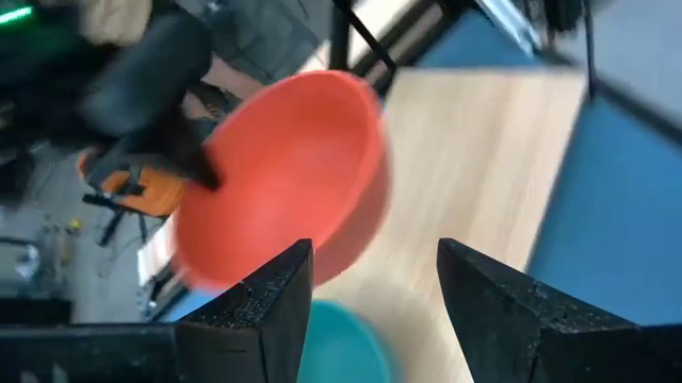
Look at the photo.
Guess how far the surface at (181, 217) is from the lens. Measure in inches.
9.2 in

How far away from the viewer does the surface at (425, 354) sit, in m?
0.297 m

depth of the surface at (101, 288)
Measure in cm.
239.5 cm

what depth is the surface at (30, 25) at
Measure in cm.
16.5 cm

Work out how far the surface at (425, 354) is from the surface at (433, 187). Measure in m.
0.152 m

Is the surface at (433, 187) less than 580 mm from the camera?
Yes

